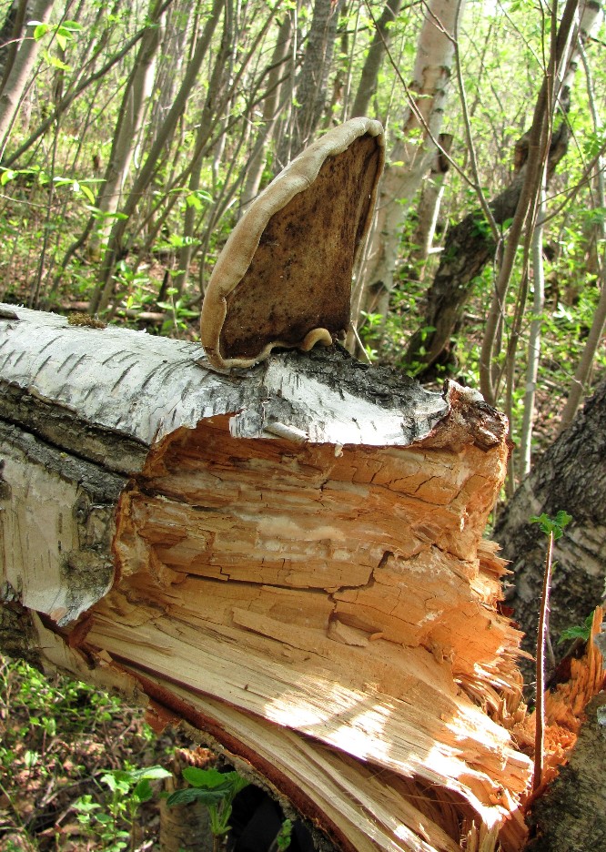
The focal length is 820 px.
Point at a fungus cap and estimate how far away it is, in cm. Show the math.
Pixel: (295, 251)
Opposite edges: (227, 366), (373, 120)
Span in pixels = √((373 − 227)² + (366 − 120)²) = 286 px
Physical span ≈ 19.5 cm
Distance = focal length × physical span / span in pixels = 820 × 19.5 / 286 = 55.9 cm
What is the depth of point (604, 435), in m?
0.709
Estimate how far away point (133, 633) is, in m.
0.536
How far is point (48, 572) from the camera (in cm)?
52.2
